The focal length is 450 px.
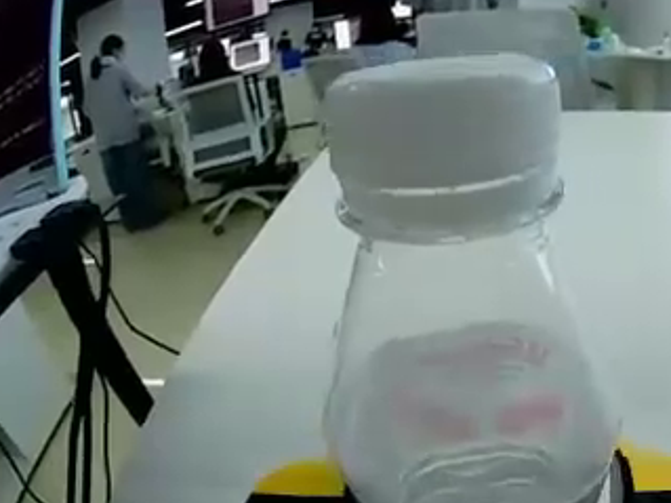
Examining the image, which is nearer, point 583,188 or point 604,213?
point 604,213

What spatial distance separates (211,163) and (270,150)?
394 millimetres

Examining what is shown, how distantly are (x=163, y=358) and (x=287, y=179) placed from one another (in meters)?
1.65

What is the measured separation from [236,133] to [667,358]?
8.696ft

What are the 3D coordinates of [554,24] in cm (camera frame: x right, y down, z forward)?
(52.9, -61.3, 95.7)

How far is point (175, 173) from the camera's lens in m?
3.25

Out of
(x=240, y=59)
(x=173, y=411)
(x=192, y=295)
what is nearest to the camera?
(x=173, y=411)

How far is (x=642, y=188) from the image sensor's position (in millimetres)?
408

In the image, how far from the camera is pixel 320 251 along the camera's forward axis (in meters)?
0.43

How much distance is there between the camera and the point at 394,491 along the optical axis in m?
0.07

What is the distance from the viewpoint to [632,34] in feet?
12.53

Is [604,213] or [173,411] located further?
[604,213]

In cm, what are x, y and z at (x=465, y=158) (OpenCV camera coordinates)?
(1.5, -1.1, 4.8)

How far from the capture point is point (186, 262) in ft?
8.30

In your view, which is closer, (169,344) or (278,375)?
(278,375)

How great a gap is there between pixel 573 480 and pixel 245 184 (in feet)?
10.01

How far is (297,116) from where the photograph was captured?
4.88m

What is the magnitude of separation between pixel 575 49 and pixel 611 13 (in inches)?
190.97

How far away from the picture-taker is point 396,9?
2704 millimetres

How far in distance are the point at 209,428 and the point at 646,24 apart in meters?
5.25

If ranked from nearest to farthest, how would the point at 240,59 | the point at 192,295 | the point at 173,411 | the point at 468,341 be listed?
1. the point at 468,341
2. the point at 173,411
3. the point at 192,295
4. the point at 240,59

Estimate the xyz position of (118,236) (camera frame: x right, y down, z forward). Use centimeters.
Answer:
(-178.7, -12.8, 330.7)

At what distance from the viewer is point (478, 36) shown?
3.291 feet
